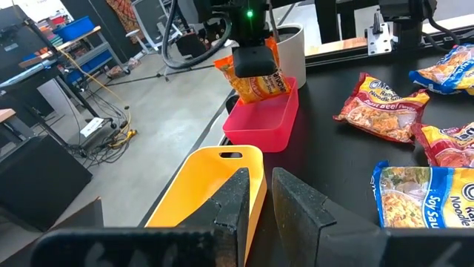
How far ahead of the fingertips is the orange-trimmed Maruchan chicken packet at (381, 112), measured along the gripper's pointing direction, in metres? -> 0.291 metres
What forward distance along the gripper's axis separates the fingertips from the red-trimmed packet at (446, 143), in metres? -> 0.195 metres
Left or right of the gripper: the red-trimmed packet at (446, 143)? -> right
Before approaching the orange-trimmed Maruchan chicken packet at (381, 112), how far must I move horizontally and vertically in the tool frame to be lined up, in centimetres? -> right by 22.5 centimetres, down by 4.4 centimetres
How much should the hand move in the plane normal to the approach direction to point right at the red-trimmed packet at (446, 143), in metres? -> right by 0.263 metres, down by 0.061 metres
